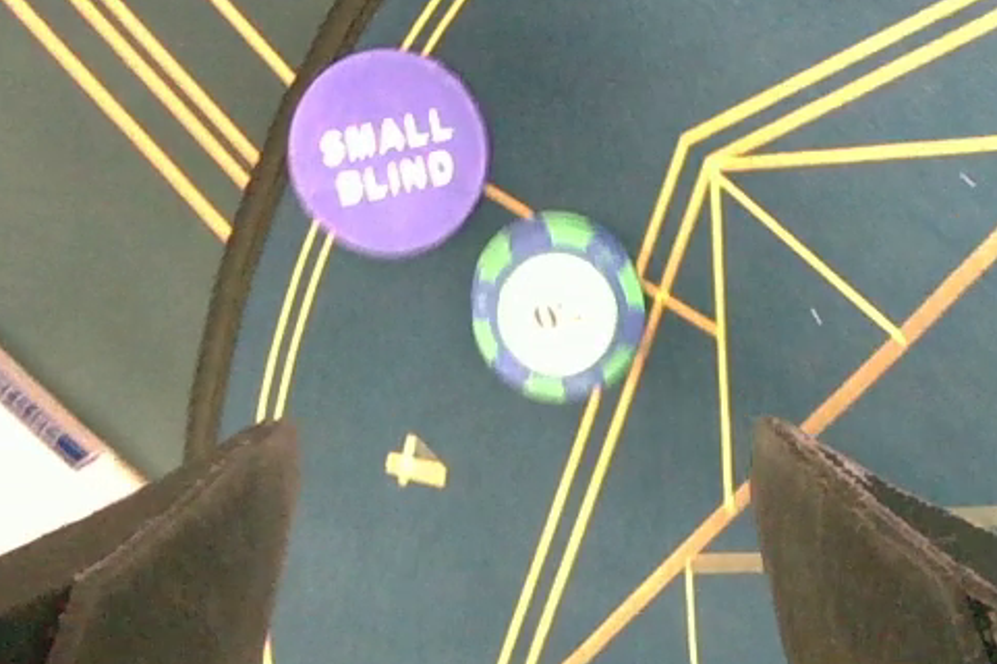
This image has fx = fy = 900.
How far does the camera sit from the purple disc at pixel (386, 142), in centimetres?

~21.1 centimetres

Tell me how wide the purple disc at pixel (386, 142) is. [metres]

~0.048 metres

